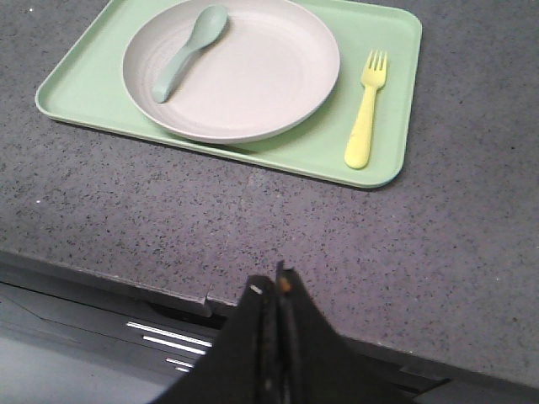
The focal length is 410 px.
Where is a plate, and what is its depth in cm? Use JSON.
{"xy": [255, 83], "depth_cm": 44.8}
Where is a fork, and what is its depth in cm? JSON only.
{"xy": [373, 77], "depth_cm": 44.7}
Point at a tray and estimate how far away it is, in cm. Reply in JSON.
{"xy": [82, 93], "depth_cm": 44.6}
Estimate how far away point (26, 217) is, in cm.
36.6
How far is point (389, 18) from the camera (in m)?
0.504
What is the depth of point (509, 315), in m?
0.313
